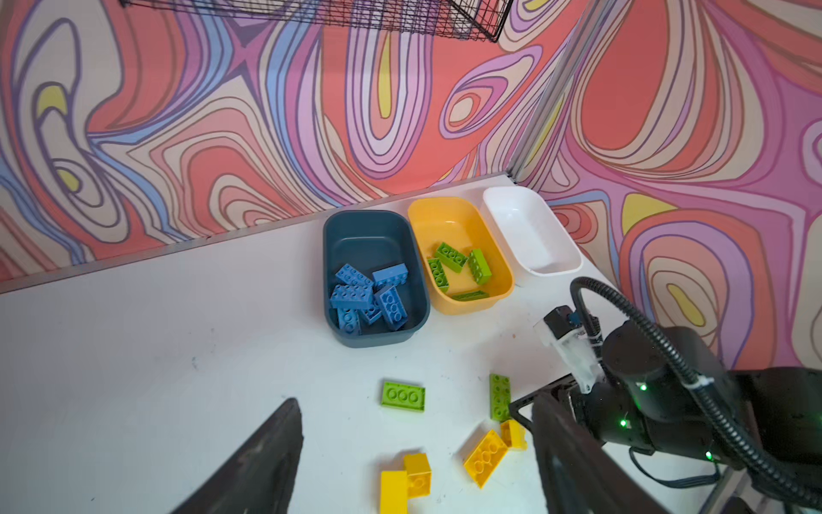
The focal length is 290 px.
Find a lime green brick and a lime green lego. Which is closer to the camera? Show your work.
Lime green brick: at (478, 266), depth ≈ 57.6 cm
Lime green lego: at (400, 397), depth ≈ 42.7 cm
Depths: 42.7 < 57.6
Closer: lime green lego
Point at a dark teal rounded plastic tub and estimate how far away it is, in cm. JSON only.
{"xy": [369, 240], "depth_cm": 60.0}
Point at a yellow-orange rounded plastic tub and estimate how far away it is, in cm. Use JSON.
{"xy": [446, 218], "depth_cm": 66.9}
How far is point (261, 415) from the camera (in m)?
0.39
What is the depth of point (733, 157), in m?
0.50
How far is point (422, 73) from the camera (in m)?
0.55
